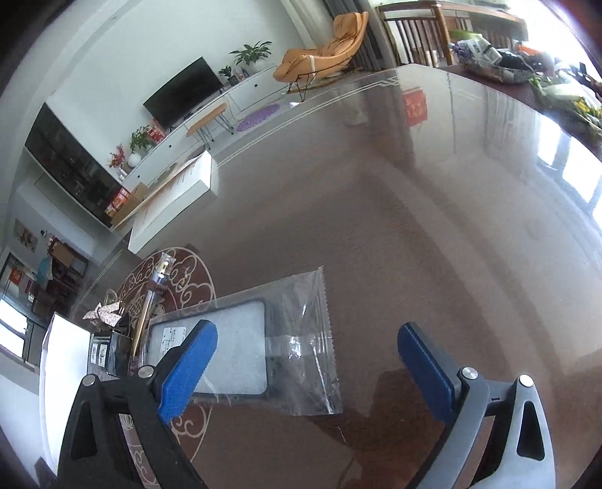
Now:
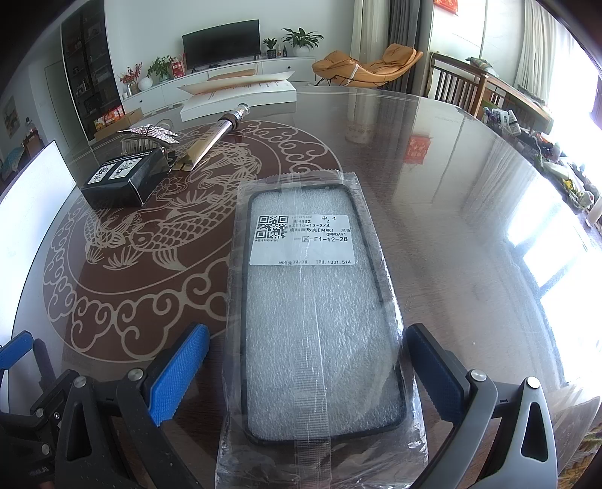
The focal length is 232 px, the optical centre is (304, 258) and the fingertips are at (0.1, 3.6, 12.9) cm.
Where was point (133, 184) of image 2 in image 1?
[111, 372]
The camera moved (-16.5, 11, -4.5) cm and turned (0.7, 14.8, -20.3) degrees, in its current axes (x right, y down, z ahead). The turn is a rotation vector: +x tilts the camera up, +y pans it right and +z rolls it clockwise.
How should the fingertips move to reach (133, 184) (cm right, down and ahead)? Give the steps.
In image 1: (111, 372)
Lens distortion: too large to triangulate
Depth ≈ 16.1 cm
Right of the camera ≈ -15.6 cm
Down from the camera ≈ -6.7 cm
From the fingertips = (right, down, depth) - fingertips = (-15.6, -6.7, 16.1) - (0.1, 3.6, 12.9) = (-15.7, -10.3, 3.2) cm
If I closed now, would that point be between the fingertips? no
